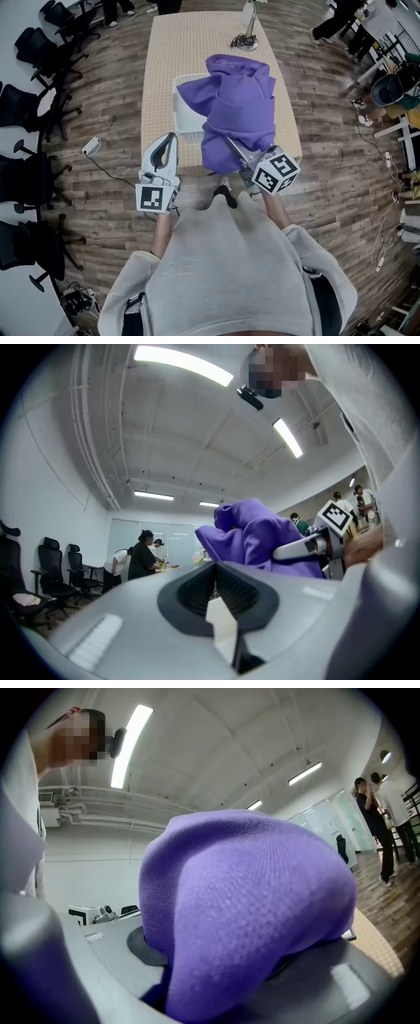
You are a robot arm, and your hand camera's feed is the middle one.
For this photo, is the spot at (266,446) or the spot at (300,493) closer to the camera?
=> spot at (266,446)
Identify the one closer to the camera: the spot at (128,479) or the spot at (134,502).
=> spot at (128,479)
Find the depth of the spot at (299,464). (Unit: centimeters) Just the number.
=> 261
